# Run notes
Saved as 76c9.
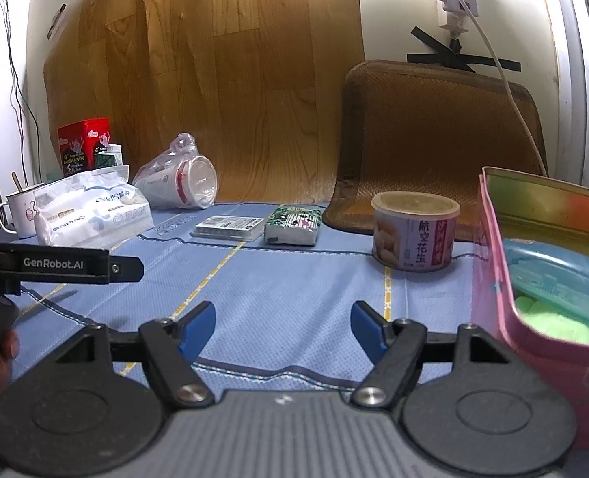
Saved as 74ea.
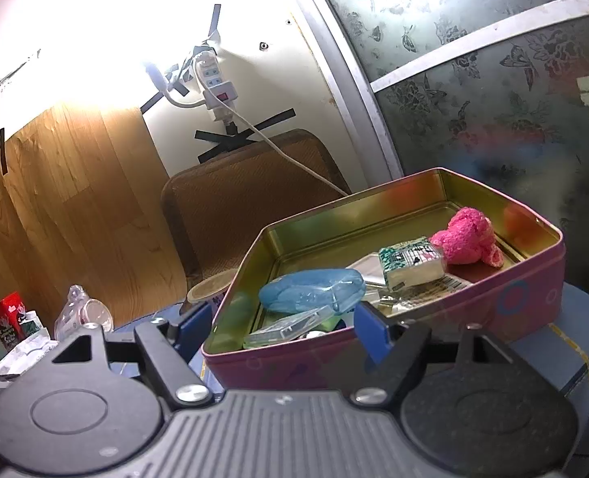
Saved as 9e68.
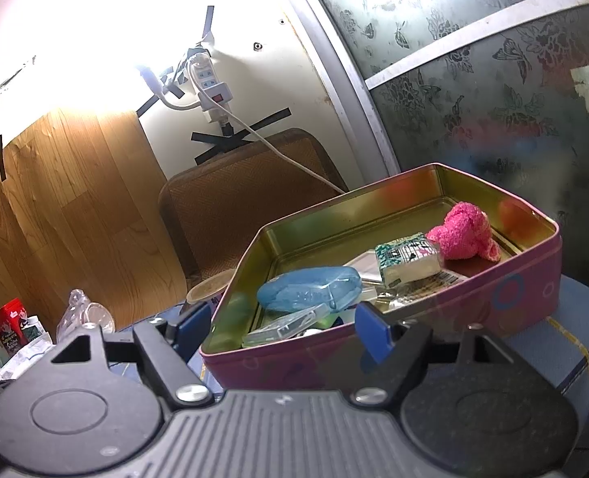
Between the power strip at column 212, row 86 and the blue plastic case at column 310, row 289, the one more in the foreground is the blue plastic case.
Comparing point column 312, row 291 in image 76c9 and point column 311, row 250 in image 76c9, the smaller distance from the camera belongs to point column 312, row 291 in image 76c9.
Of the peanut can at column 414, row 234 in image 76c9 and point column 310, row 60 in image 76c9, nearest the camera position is the peanut can at column 414, row 234 in image 76c9.
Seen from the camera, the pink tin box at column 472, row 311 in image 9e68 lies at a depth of 17.1 cm.
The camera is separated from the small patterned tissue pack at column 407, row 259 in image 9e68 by 25.0 cm.
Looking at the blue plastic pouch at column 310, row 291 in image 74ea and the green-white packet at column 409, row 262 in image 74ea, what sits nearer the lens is the green-white packet.
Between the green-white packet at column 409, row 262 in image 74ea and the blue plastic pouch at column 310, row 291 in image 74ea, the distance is 10.4 cm.
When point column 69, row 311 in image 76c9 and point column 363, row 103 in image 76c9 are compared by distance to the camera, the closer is point column 69, row 311 in image 76c9.
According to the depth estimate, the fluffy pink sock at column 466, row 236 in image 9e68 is 26.6 cm from the camera.
